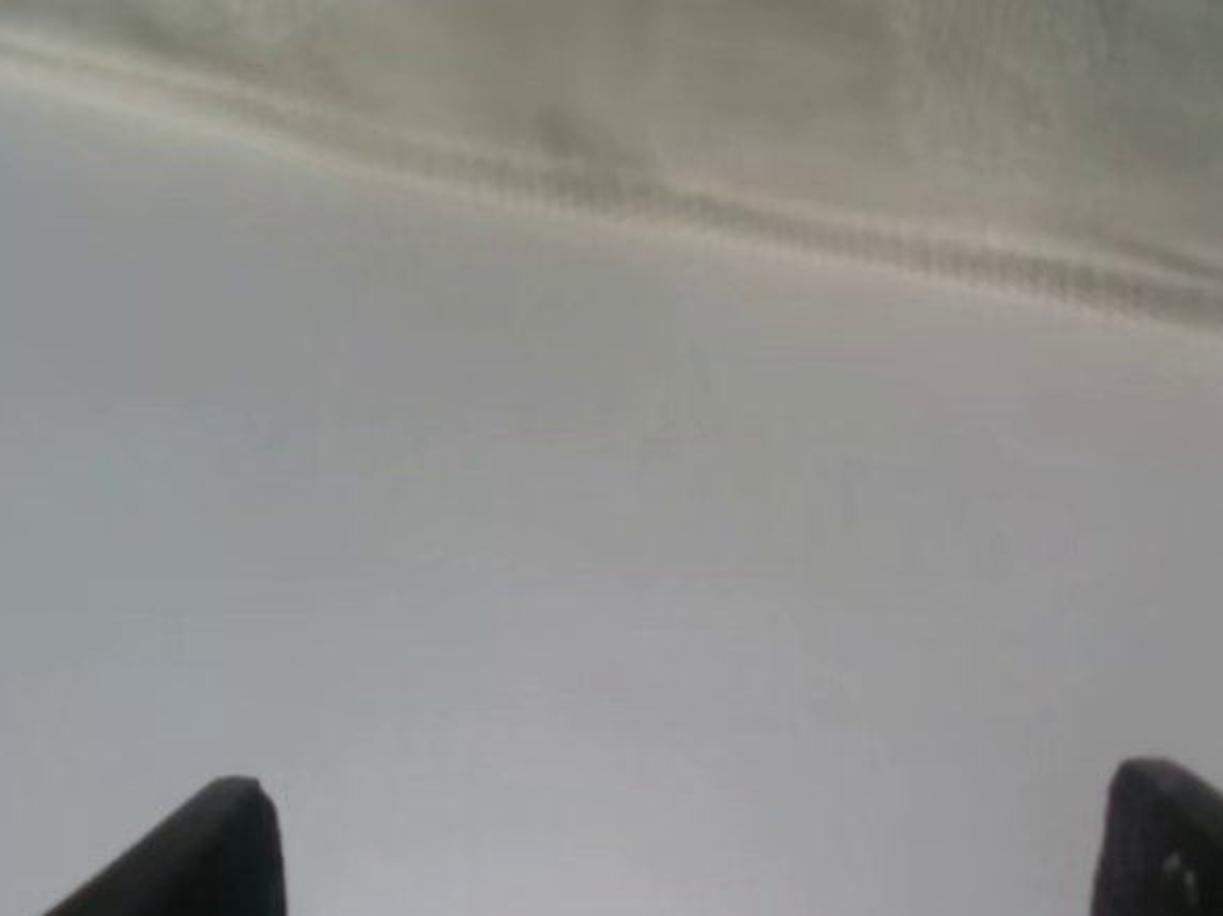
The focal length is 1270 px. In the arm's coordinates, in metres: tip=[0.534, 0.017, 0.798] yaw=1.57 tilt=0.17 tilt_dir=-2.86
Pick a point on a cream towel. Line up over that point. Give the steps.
Cream towel: pixel (1095, 152)
Where the gripper would land: (679, 616)
Offset right in the picture ≈ 0.051 m
Offset up in the picture ≈ 0.063 m
Picture right, in the arm's axes = (cos(yaw), sin(yaw)) = (cos(1.57), sin(1.57)) = (0.001, 1.000)
Picture up, in the arm's axes = (-sin(yaw), cos(yaw)) = (-1.000, 0.001)
Move = offset right × picture right + offset up × picture up = 0.051 × (0.001, 1.000) + 0.063 × (-1.000, 0.001) = (-0.063, 0.051) m
New position = tip + move = (0.534, 0.017) + (-0.063, 0.051) = (0.471, 0.068) m
Distance to move = √((-0.063)² + 0.051²) = 0.081 m
Lined up before moving (within 0.02 m)? 0.081 ≥ 0.02, so no
